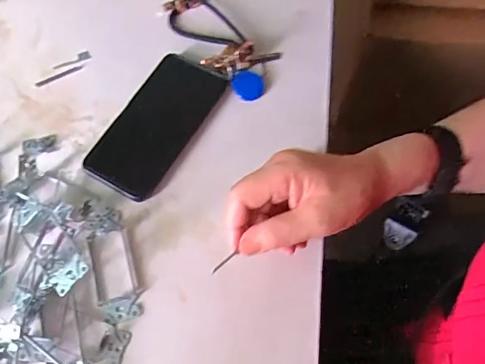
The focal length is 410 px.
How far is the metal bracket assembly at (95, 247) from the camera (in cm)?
38.1
